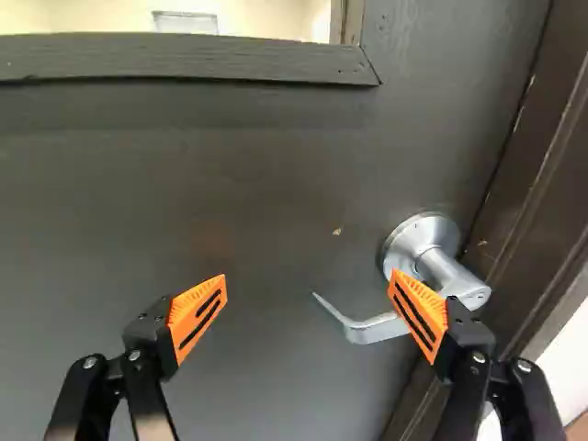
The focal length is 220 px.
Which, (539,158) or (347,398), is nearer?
(539,158)

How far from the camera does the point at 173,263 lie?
17.5cm

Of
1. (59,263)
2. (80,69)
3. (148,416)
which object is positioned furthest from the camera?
(59,263)

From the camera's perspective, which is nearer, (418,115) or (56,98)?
(56,98)

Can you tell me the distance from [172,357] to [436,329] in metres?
0.14

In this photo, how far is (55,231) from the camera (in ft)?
0.48

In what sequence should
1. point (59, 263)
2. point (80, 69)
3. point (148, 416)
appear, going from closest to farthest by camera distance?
point (148, 416), point (80, 69), point (59, 263)

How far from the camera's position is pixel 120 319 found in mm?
187

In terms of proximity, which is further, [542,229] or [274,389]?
[274,389]

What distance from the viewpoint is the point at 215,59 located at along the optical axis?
11.9cm

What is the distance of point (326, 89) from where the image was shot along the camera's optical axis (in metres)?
0.14

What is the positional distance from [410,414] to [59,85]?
55.8 centimetres

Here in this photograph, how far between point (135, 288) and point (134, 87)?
14.5cm

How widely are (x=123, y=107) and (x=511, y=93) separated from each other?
28.1cm

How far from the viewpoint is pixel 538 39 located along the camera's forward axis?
15.7 cm

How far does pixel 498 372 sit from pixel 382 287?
143 mm

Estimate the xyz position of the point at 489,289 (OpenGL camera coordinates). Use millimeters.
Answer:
(150, -48, -172)

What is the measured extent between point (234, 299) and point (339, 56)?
0.664 ft

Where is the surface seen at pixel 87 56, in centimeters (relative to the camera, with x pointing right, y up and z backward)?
(-10.8, 8.8, -10.7)

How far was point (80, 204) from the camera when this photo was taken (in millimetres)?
143

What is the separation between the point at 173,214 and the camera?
0.16 metres

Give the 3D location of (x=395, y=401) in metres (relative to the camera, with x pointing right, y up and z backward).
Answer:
(0.169, -0.306, -0.386)

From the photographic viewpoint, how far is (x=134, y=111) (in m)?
0.13
